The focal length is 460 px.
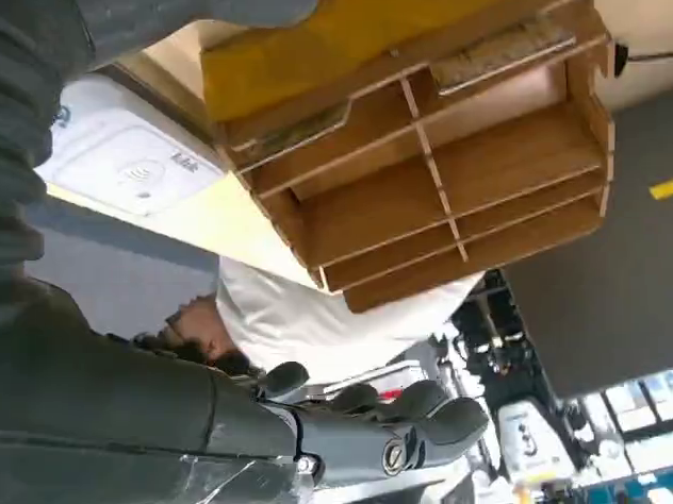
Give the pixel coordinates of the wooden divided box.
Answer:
[440, 177]

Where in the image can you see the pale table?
(217, 224)

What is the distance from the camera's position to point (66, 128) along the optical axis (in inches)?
9.86

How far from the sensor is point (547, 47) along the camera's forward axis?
204mm

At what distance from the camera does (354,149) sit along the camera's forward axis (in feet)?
0.84

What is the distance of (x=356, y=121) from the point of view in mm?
263

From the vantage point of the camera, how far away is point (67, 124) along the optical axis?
9.81 inches

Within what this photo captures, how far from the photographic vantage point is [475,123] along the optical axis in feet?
1.02

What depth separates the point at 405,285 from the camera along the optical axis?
338 millimetres

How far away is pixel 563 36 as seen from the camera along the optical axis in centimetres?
20.4

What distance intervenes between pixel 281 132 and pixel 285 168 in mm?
29

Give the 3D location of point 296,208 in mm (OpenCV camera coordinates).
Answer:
(-27, -30, 326)

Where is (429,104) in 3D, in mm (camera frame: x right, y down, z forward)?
(51, -80, 246)
